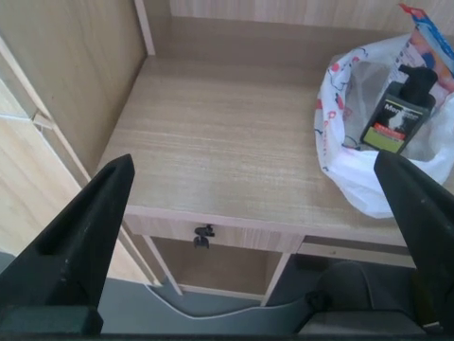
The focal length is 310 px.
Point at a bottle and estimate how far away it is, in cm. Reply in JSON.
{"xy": [404, 109], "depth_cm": 41.6}
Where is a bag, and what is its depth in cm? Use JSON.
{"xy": [353, 88], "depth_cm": 55.8}
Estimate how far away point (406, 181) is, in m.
0.111
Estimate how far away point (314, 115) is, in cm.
53.1
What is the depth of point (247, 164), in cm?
47.0
